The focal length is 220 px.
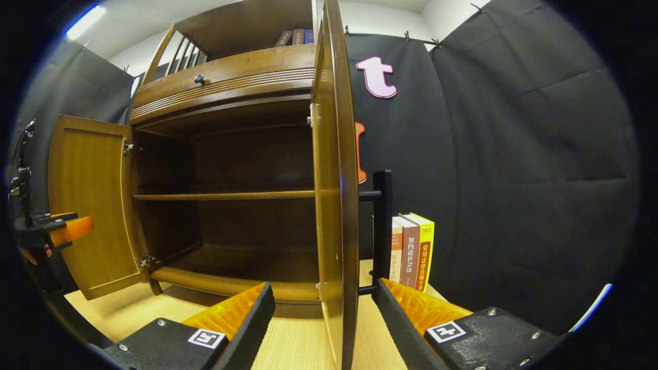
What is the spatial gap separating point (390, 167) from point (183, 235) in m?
0.957

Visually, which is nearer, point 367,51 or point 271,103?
point 271,103

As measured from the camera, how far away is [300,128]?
2.467ft

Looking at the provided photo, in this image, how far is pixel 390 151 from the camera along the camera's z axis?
96.5 cm

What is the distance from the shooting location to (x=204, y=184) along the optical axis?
771 mm

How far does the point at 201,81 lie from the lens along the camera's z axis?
1.304 ft

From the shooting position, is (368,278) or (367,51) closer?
(368,278)

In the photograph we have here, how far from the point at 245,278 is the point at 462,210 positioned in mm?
1006

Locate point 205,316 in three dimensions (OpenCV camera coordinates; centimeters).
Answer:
(-7.3, 9.1, 9.0)

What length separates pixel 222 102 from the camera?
1.367ft

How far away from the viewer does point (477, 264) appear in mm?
791

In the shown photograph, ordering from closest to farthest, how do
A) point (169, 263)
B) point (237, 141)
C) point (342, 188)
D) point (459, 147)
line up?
point (342, 188) → point (169, 263) → point (237, 141) → point (459, 147)

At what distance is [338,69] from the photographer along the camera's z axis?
12.2cm

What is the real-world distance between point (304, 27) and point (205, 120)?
0.642 metres

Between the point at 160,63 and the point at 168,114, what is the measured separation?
1182 mm

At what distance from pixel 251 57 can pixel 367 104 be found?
683 mm

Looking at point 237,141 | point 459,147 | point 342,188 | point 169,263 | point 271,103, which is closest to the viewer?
point 342,188

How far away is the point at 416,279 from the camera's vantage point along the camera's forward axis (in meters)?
0.462

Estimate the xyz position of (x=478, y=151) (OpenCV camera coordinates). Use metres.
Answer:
(0.715, -0.176, 0.833)

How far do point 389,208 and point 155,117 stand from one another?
24.42 inches

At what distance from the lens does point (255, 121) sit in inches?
24.67

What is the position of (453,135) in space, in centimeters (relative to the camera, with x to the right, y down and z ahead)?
(65.9, -29.4, 96.5)

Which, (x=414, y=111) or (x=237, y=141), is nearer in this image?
(x=237, y=141)
